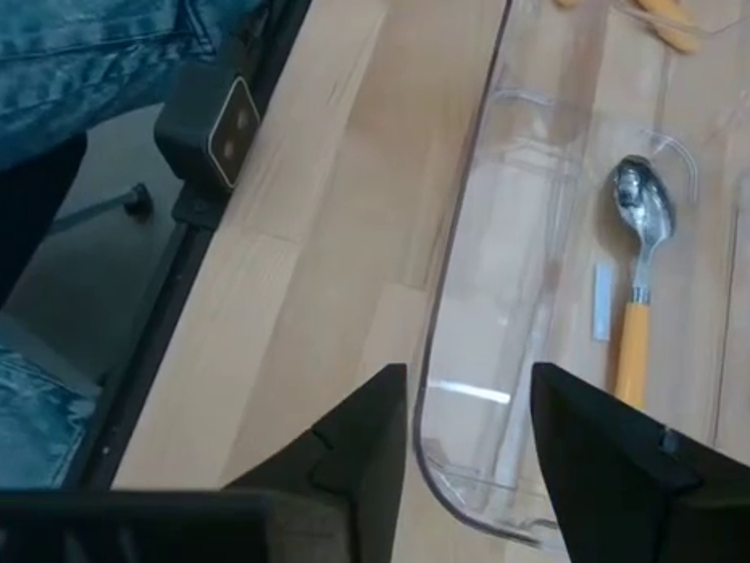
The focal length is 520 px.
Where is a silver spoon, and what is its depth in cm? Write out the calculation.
Location: (642, 196)
Edges: (644, 158), (645, 384)
Apparent span = √((645 − 644)² + (384 − 158)²) = 226 px
Physical span ≈ 13.3 cm
Depth = focal length × physical span ÷ apparent span = 520 × 13.3 ÷ 226 = 30.6 cm
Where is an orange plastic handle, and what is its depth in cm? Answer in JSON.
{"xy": [631, 376], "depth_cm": 26.9}
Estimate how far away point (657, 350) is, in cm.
28.9
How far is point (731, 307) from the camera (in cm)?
30.2
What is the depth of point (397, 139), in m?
0.298
